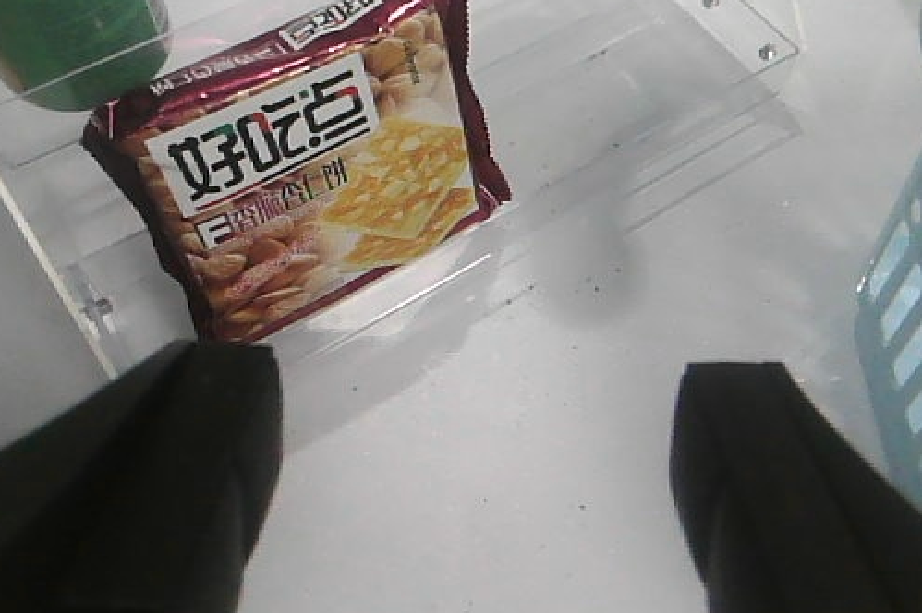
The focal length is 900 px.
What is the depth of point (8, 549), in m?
0.071
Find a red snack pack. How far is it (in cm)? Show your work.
Pixel: (302, 161)
Endpoints: (152, 235), (470, 81)
Apparent span = √((470 − 152)² + (235 − 81)²) = 353 px
Physical span ≈ 13.6 cm
Distance = focal length × physical span / apparent span = 900 × 13.6 / 353 = 34.7 cm
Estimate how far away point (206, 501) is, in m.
0.086
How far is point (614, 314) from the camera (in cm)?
41.0
